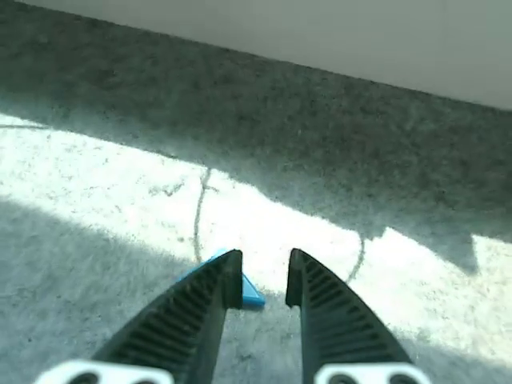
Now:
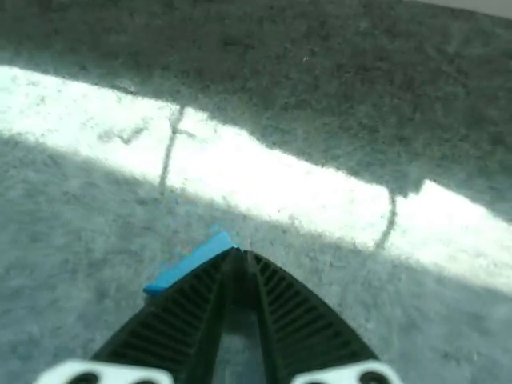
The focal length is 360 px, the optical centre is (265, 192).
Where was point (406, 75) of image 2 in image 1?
[375, 146]
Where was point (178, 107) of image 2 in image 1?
[206, 168]
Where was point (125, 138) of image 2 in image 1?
[168, 192]
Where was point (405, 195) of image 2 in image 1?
[371, 238]
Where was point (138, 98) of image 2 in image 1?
[177, 161]
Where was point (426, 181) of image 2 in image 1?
[387, 228]
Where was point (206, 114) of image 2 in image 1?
[226, 174]
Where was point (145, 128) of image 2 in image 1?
[182, 184]
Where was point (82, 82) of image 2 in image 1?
[134, 147]
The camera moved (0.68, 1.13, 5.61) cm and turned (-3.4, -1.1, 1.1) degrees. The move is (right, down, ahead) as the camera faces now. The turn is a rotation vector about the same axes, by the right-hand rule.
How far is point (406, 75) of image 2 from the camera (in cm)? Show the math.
In image 1: (375, 146)
Lens distortion: small
With the camera's turn undone = (375, 146) rotated by (3.4, 1.1, -1.1) degrees = (383, 122)
Disparity in y = 122 - 75 = 47 px
Pixels from centre = 122 - 192 = -70 px
Depth = (focal length · move down - pixels from centre · move ahead) / disparity = (360 · 1.13 - (-70) · 5.61) / 47 = (406.8 - (-392.7)) / 47 = 799.5 / 47 = 17.0 cm
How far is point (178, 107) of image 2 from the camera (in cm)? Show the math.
In image 1: (206, 168)
Lens distortion: small
With the camera's turn undone = (206, 168) rotated by (3.4, 1.1, -1.1) degrees = (212, 148)
Disparity in y = 148 - 107 = 41 px
Pixels from centre = 148 - 192 = -44 px
Depth = (focal length · move down - pixels from centre · move ahead) / disparity = (360 · 1.13 - (-44) · 5.61) / 41 = (406.8 - (-246.84)) / 41 = 653.64 / 41 = 15.9 cm
